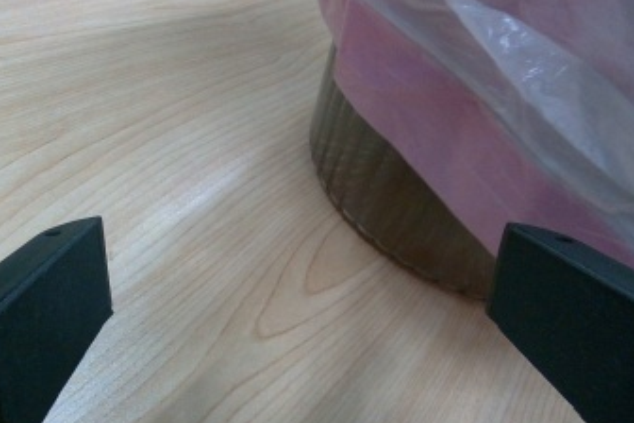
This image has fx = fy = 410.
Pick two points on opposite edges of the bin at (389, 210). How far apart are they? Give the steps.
True size ≈ 10.8 cm
Edges: (316, 104), (460, 293)
Size in the image = √((460 - 316)² + (293 - 104)²) = 238 px
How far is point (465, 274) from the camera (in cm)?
16.4
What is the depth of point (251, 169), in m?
0.202
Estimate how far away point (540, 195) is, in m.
0.090
